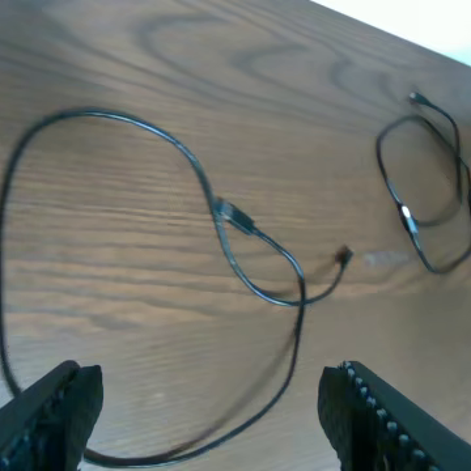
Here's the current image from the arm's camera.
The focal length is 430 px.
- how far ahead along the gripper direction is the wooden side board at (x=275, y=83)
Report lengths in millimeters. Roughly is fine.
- 398 mm
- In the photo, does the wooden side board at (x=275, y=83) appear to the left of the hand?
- nope
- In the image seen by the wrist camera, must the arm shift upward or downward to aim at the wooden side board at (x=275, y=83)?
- up
